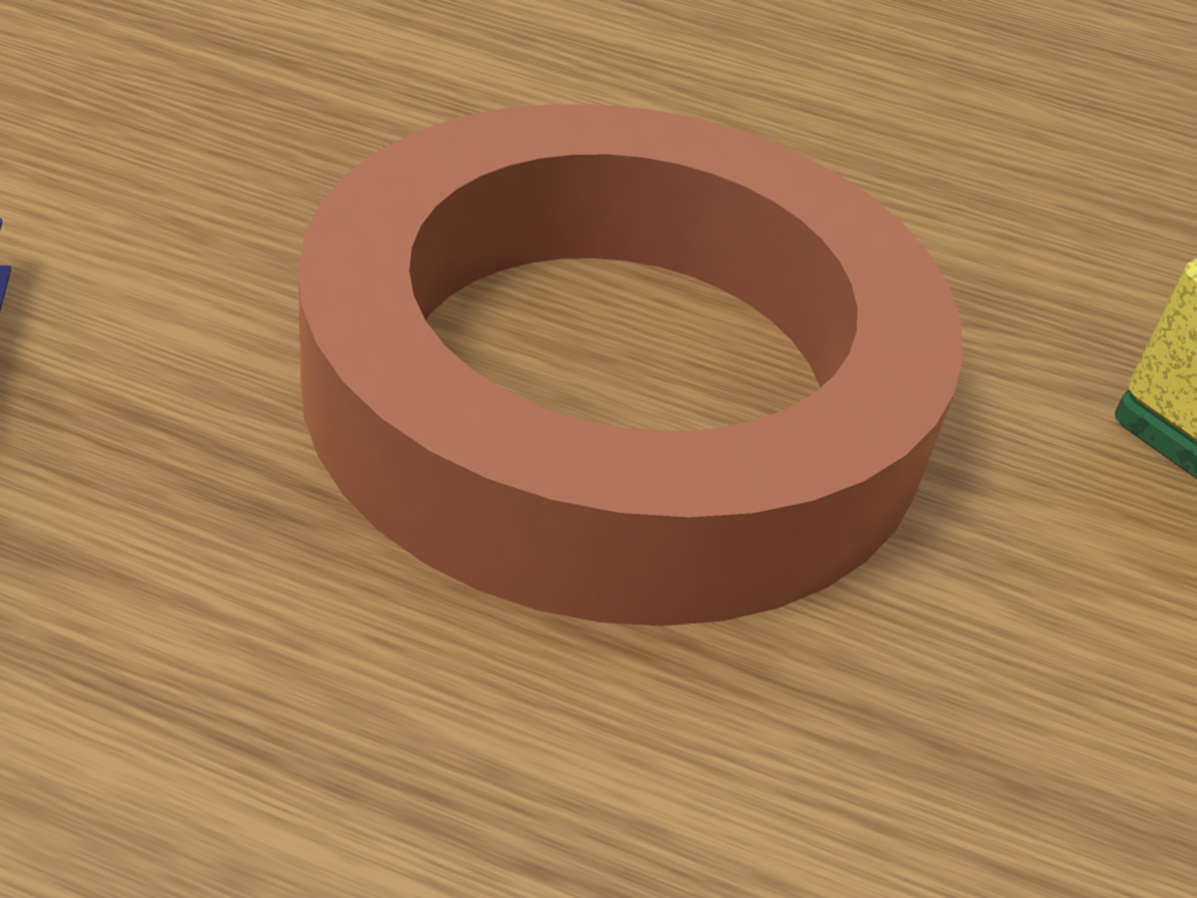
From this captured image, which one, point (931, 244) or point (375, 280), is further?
point (931, 244)

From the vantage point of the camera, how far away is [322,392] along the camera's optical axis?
0.230 m

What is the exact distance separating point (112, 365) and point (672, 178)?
107 mm

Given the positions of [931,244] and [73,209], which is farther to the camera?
[931,244]

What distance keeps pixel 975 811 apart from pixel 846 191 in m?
0.121

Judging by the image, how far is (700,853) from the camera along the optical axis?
19.7 cm

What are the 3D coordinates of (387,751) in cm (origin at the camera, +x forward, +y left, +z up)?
(20.2, 2.9, -4.2)

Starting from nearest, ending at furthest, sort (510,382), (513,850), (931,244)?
(513,850), (510,382), (931,244)

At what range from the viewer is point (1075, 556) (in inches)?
9.72

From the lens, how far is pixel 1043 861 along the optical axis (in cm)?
20.2

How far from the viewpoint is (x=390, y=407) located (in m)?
0.217

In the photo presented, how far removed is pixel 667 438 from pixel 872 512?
3.5cm

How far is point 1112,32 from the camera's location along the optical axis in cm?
39.6

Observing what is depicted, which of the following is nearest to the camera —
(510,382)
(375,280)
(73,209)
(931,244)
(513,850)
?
(513,850)

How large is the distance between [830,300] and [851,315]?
0.038 feet

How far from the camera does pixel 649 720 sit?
0.211m

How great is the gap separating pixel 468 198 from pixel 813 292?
0.214ft

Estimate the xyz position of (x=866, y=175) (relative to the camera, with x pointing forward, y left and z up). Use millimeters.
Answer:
(327, -60, 61)

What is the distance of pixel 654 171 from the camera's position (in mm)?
278

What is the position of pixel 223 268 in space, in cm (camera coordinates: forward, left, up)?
(27.5, 7.0, 3.4)

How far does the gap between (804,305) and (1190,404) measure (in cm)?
7.0

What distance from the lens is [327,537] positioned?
23.0cm
